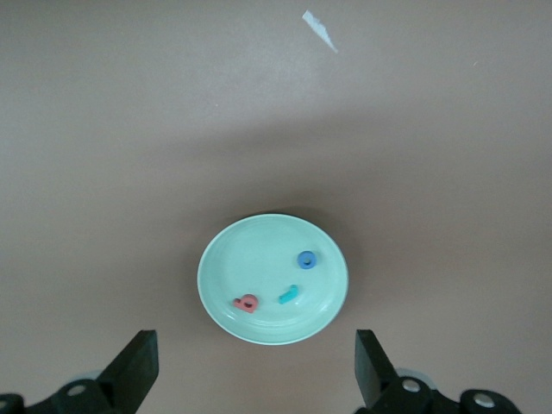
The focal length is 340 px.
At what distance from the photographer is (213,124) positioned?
1.312ft

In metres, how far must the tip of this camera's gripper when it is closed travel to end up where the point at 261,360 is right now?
0.40

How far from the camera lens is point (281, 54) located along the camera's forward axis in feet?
1.23

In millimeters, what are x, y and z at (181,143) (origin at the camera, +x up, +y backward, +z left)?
(82, -407, 118)

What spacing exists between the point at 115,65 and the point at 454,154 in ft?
1.37

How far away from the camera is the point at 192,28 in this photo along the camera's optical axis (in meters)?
0.36

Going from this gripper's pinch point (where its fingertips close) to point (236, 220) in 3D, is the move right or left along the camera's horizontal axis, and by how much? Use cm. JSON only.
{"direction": "left", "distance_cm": 4.5}

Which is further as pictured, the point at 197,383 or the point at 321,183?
the point at 197,383

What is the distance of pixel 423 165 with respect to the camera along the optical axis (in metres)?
0.42

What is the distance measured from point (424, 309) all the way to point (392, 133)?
26.5cm

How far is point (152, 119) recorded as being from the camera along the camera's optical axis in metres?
0.40

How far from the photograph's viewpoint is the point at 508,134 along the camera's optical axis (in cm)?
40.7

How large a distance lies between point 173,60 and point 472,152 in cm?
37.5

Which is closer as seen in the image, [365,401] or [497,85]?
[365,401]

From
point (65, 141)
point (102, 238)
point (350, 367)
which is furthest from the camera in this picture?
point (350, 367)

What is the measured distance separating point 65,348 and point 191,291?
22.6 cm

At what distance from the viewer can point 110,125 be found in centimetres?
39.9

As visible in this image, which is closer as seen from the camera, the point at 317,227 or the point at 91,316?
the point at 317,227

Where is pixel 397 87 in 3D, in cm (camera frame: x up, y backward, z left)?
(14.4, -38.8, -13.8)

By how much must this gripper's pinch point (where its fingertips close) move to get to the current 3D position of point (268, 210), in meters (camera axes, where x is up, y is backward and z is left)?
(0.062, -0.273, 0.003)

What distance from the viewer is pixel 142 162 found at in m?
0.41

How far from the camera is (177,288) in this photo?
0.47 meters

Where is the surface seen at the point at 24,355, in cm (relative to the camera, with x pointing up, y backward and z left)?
(-22.4, -51.3, 39.3)

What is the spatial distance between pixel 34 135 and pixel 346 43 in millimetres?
386

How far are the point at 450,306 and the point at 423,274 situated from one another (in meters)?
0.07

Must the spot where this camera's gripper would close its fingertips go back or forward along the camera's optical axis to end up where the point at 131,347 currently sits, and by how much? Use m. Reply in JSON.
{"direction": "back", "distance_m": 0.033}

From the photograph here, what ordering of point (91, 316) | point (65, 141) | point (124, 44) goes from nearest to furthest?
point (124, 44), point (65, 141), point (91, 316)
